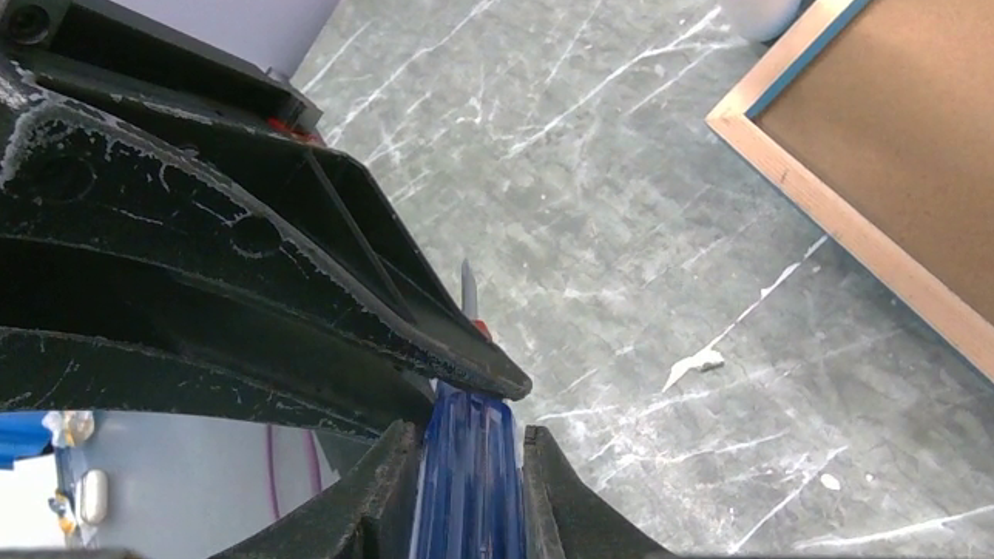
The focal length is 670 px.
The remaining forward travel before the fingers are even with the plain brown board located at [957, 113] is 17.2 centimetres.
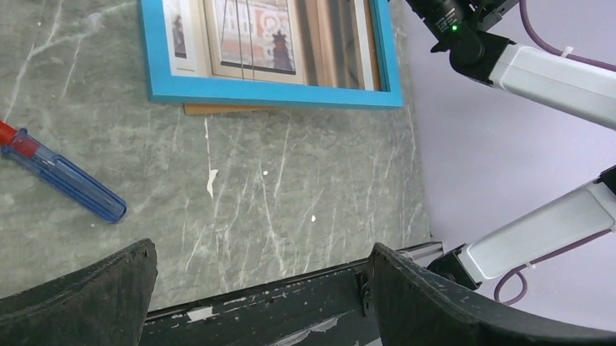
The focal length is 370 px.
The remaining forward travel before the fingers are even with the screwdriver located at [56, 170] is 10.7 centimetres.
